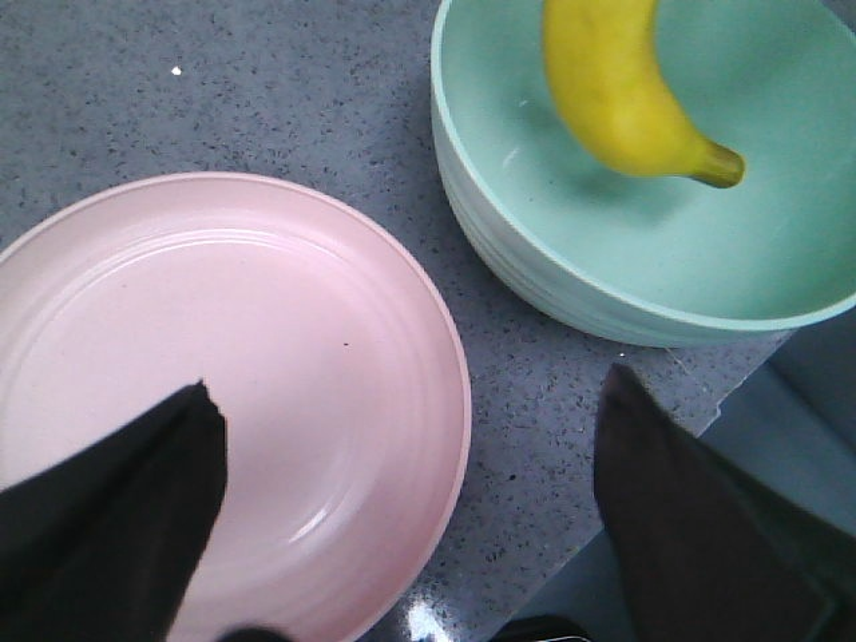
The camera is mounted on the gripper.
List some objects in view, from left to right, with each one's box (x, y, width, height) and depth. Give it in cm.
- pink plate: [0, 173, 471, 469]; 27.6 cm
- mint green bowl: [431, 0, 425, 346]; 30.8 cm
- yellow banana: [542, 0, 203, 187]; 24.7 cm

